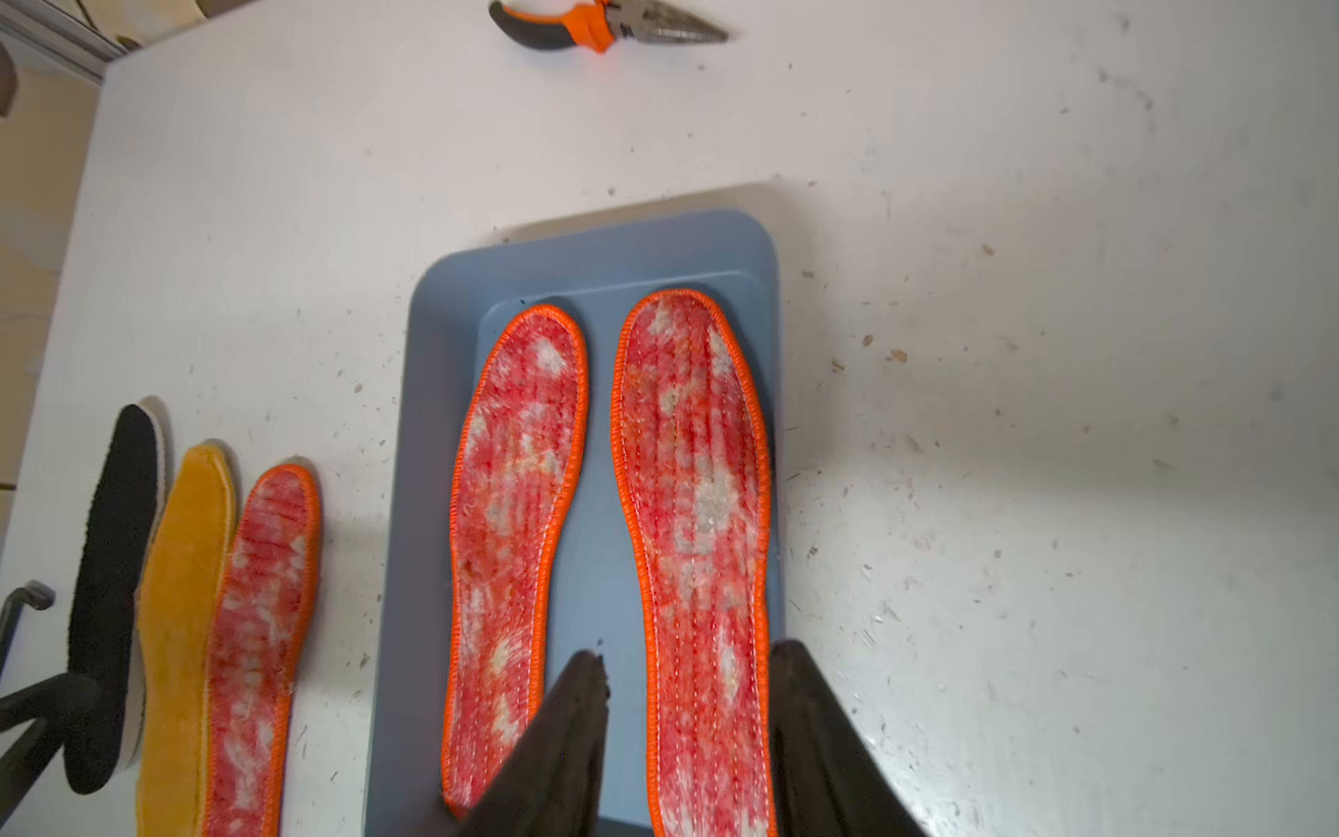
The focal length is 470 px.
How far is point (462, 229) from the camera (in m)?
0.29
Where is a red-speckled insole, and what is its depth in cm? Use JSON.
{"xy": [690, 434], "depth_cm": 21.5}
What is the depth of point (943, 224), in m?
0.21
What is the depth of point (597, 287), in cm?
24.6
